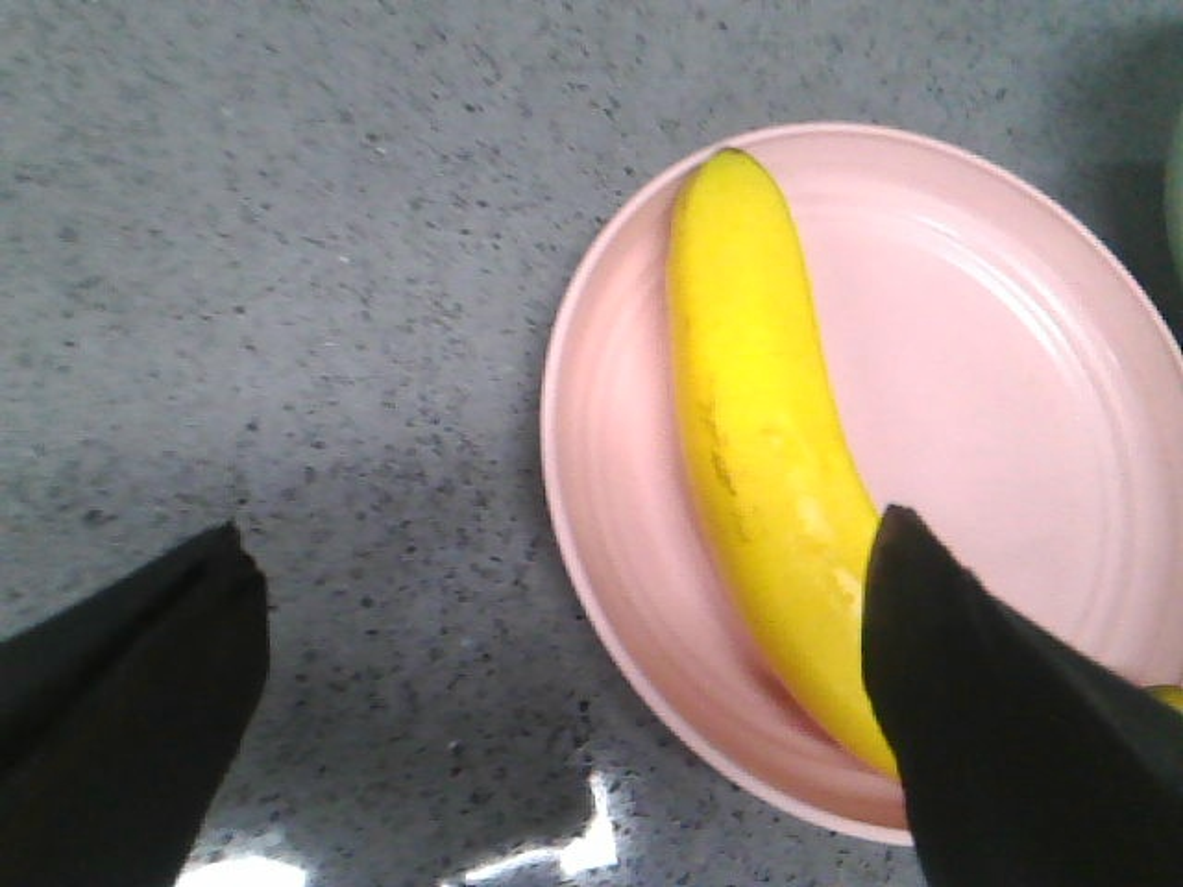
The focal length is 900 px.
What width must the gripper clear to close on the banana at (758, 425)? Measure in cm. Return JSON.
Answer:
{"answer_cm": 4.0}
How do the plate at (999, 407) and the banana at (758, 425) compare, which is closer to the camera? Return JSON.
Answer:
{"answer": "banana"}
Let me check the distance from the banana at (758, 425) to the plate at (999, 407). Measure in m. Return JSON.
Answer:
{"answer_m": 0.102}
